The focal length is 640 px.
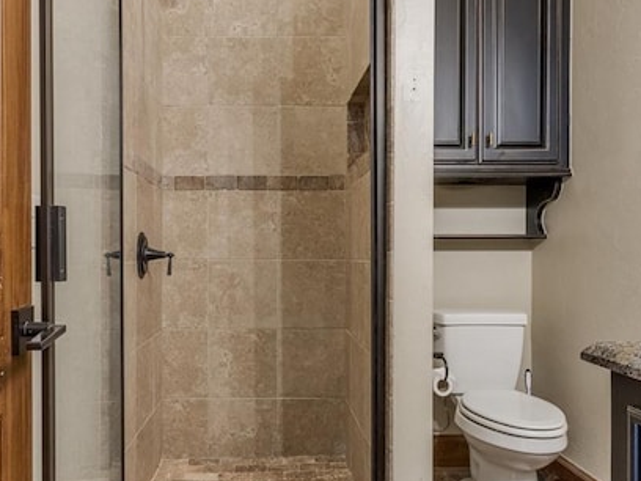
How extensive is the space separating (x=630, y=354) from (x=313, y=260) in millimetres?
2061

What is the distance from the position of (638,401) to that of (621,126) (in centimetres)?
171

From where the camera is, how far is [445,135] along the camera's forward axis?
2.64m

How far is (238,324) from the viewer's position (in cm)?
288

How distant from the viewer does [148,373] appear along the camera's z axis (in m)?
2.48

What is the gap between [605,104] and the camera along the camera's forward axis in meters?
2.43

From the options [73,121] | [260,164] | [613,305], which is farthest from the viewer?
[260,164]

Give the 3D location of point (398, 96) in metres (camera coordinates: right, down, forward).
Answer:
(0.23, -0.42, 1.87)

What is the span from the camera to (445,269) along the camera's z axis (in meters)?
2.95

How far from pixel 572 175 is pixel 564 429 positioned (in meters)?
1.09

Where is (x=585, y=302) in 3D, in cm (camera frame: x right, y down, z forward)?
(107, 25, 253)

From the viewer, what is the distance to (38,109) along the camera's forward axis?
1.11 m

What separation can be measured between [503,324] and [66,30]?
2.05 meters

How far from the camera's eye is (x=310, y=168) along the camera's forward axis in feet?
9.47

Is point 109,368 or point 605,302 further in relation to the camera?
point 605,302

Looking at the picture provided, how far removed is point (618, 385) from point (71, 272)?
1058 millimetres

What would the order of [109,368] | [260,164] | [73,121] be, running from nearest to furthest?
[73,121] < [109,368] < [260,164]

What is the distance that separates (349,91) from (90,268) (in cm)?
159

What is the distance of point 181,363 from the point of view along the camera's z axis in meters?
2.87

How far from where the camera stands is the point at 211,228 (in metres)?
2.87

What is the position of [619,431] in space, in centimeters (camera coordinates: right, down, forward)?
(44, 28, 92)

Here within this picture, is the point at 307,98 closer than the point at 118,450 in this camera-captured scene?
No

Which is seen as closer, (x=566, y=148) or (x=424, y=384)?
(x=424, y=384)
